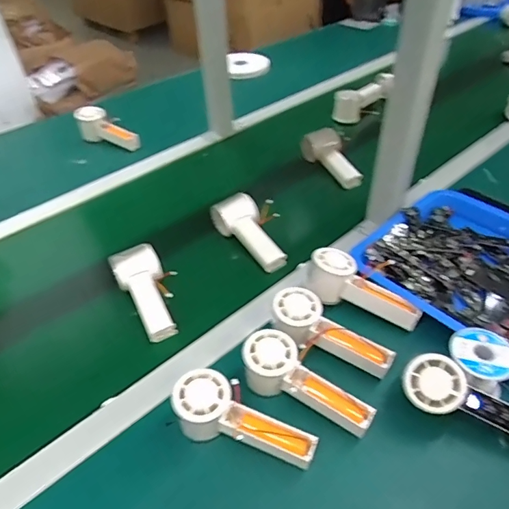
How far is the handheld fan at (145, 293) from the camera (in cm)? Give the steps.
Endpoints: (128, 248), (168, 338)
True size ≈ 13.5 cm
Apparent size = sqrt((168 - 128)^2 + (338 - 248)^2) = 98 px
Focal length ≈ 420 px
Distance from the camera = focal length * true size / apparent size = 420 * 13.5 / 98 = 57.9 cm
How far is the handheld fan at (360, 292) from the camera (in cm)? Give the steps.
Endpoints: (312, 252), (411, 331)
True size ≈ 16.7 cm
Apparent size = sqrt((411 - 312)^2 + (331 - 252)^2) = 127 px
Distance from the camera = focal length * true size / apparent size = 420 * 16.7 / 127 = 55.2 cm
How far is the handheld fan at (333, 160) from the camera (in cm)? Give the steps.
Endpoints: (314, 130), (349, 190)
True size ≈ 13.3 cm
Apparent size = sqrt((349 - 314)^2 + (190 - 130)^2) = 69 px
Distance from the camera = focal length * true size / apparent size = 420 * 13.3 / 69 = 81.0 cm
